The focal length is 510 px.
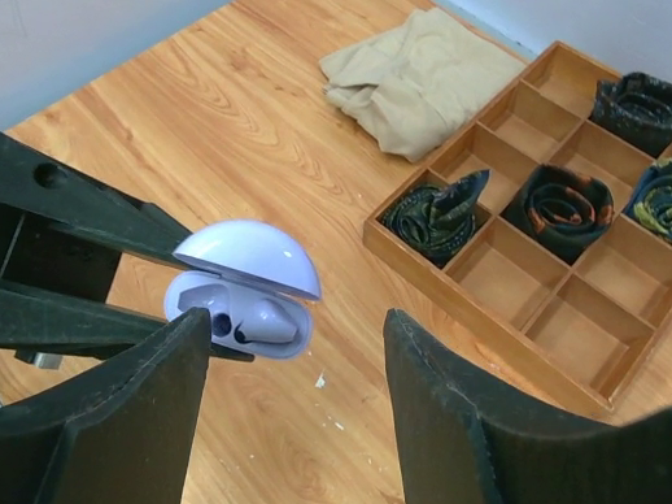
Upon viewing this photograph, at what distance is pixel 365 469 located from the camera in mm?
420

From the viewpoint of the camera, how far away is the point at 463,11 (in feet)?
2.35

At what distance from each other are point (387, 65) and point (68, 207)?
0.49 m

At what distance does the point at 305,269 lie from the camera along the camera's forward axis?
151 millimetres

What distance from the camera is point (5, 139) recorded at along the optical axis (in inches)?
5.75

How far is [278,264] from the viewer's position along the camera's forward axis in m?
0.15

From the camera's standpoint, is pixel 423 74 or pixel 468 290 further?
pixel 423 74

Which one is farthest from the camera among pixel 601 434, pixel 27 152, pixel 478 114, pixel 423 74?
pixel 423 74

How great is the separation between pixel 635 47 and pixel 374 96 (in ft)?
1.02

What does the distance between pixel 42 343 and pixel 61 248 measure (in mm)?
48

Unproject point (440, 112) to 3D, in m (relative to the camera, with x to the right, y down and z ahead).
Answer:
(0.114, -0.153, 0.558)

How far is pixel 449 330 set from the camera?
1.577ft

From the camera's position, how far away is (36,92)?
616mm

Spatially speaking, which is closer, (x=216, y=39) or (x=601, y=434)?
(x=601, y=434)

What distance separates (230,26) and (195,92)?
0.13 m

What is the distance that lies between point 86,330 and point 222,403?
30.9cm

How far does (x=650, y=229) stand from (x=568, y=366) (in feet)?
0.49

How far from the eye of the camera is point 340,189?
0.56 metres

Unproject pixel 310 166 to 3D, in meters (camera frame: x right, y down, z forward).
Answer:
(-0.029, -0.096, 0.571)

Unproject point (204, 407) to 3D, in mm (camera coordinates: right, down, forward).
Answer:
(-117, 138, 442)

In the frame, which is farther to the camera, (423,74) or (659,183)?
(423,74)

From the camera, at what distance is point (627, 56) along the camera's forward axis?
1.957 feet

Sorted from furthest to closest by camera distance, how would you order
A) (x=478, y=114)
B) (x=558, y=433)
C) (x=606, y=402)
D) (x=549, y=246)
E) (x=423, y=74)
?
(x=423, y=74) → (x=478, y=114) → (x=549, y=246) → (x=606, y=402) → (x=558, y=433)
